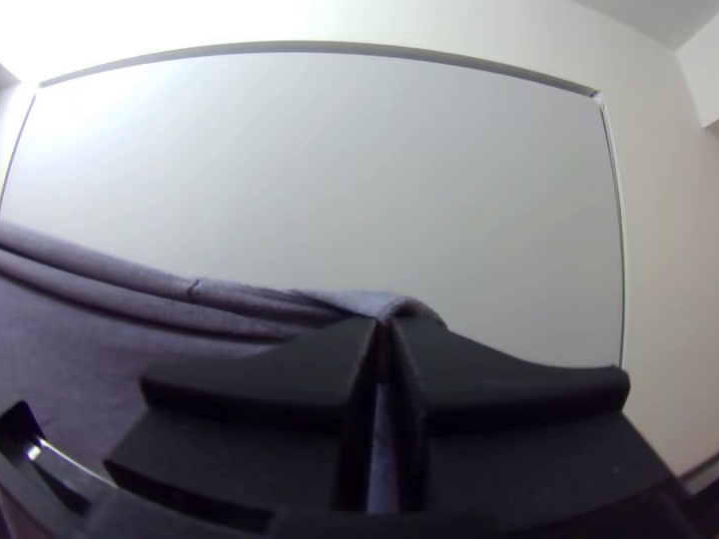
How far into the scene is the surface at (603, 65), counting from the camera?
around 27.7 cm
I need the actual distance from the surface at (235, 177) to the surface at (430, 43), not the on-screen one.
around 22.6 cm
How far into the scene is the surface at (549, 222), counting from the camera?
around 26.9 cm
